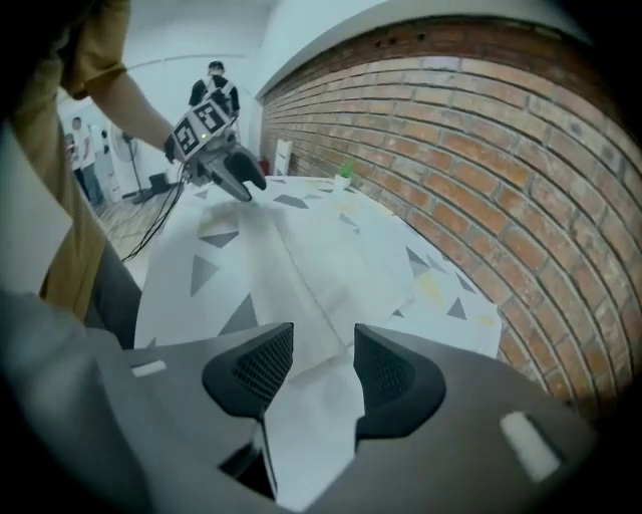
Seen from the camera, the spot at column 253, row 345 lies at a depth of seven centimetres.
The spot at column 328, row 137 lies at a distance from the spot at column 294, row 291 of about eighty centimetres.
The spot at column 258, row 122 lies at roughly one hundred eighty-five centimetres from the camera.
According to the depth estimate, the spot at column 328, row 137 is sixty-seven centimetres from the camera.
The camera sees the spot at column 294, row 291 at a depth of nineteen centimetres.
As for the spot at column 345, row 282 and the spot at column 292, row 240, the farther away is the spot at column 292, row 240.
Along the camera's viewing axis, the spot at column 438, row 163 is thirty-one centimetres out.
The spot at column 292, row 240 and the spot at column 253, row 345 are twenty-one centimetres apart.
